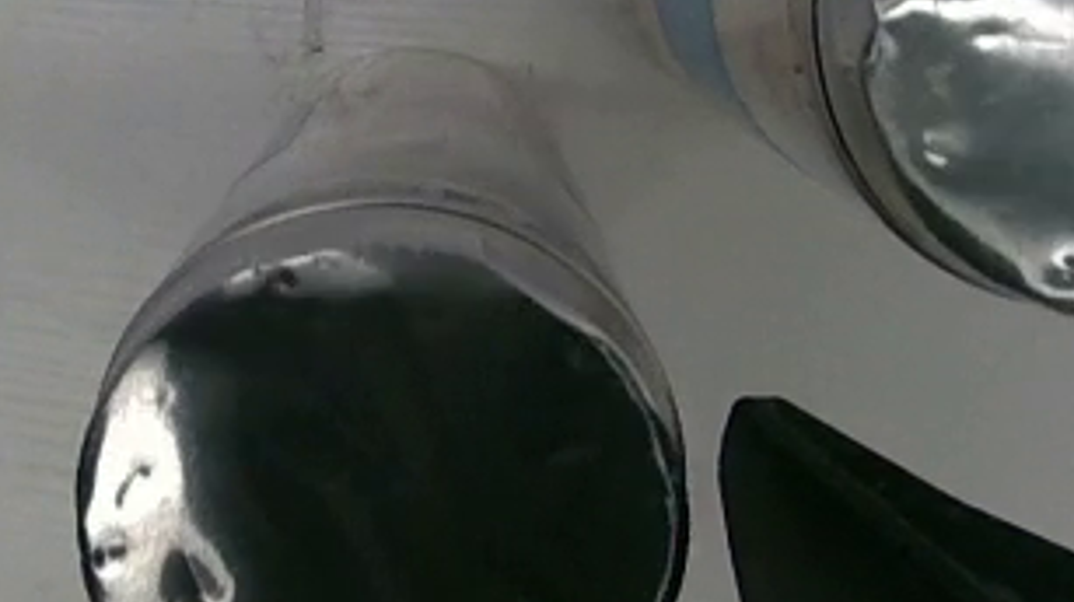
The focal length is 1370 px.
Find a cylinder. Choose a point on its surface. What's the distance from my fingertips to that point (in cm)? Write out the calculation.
Where the fingertips would meet: pixel (339, 423), depth ≈ 14.9 cm
Cylinder: pixel (386, 467), depth ≈ 12.1 cm
Forward = object depth - fingertip depth = 12.1 - 14.9 = -2.8 cm
Right of the fingertips ≈ 0.5 cm
Down from the fingertips ≈ 0.1 cm
Straight-line distance = √(forward² + right² + down²) = √((-2.8)² + 0.5² + 0.1²) = 2.8 cm
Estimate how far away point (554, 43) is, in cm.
25.7
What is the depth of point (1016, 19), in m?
0.111
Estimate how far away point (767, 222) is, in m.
0.264
